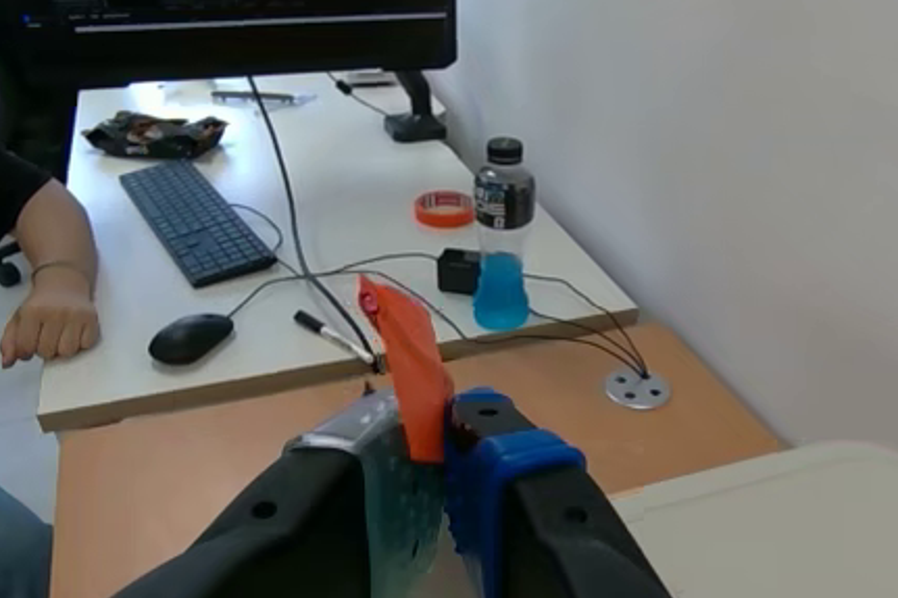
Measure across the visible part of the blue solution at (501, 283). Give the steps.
Physical size ≈ 9.3 cm
Endpoints: (501, 253), (501, 330)
Size in pixels = 330 - 253 = 77 px
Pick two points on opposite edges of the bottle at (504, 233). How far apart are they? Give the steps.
Physical size ≈ 23.0 cm
Endpoints: (503, 330), (506, 138)
Size in pixels = √((506 - 503)² + (330 - 138)²) = 192 px
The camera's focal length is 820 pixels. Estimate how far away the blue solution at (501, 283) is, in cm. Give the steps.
Depth = focal length × physical size / size in pixels = 820 × 9.3 / 77 = 99.0 cm
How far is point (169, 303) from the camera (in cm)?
102.0
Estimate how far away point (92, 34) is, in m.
1.116
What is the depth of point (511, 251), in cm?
96.8
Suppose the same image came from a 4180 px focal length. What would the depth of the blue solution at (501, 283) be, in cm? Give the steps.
Depth = focal length × physical size / size in pixels = 4180 × 9.3 / 77 = 504.9 cm
